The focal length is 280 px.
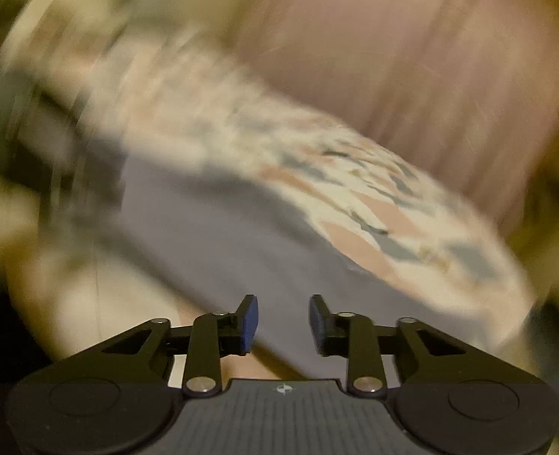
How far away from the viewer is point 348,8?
155.8cm

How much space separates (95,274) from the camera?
0.170 m

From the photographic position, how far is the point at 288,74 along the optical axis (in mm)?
1966

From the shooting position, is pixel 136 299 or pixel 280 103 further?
pixel 280 103

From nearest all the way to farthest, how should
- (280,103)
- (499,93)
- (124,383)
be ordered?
(124,383) → (280,103) → (499,93)

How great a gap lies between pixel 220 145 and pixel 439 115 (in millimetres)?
1751

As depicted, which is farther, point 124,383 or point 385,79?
point 385,79

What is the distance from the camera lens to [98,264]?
6.99 inches

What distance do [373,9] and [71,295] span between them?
7.388 feet

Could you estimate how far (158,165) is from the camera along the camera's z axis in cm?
29.6

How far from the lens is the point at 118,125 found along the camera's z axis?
378mm

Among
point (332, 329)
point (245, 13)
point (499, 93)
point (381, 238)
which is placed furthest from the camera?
point (245, 13)

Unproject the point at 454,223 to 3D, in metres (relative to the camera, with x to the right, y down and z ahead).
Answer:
(0.444, -0.015, 0.615)

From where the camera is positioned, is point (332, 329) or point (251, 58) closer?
point (332, 329)

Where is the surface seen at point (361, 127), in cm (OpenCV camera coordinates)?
(58.6, -72.5, 187.8)

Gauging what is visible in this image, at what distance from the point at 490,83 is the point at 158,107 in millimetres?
2012

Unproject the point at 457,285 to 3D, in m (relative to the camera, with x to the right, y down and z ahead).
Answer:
(0.322, 0.103, 0.427)

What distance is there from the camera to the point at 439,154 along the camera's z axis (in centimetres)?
168.4

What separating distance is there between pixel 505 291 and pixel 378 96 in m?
1.663

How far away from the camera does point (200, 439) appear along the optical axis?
0.127ft

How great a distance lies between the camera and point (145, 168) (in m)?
0.282

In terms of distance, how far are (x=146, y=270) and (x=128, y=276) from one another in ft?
0.050

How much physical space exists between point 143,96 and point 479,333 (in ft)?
2.664
